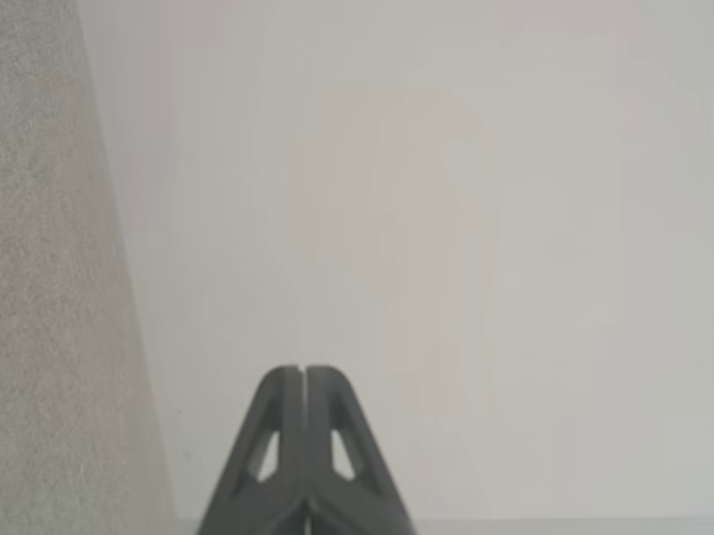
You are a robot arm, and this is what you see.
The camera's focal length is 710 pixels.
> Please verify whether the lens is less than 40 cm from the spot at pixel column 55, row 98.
yep
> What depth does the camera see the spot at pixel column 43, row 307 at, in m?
about 0.288 m
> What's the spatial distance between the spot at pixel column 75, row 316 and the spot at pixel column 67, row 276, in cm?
about 2.0 cm
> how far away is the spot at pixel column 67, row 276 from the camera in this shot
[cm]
about 31.4 cm
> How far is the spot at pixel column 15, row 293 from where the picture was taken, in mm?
about 267 mm
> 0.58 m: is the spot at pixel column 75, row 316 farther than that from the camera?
nope
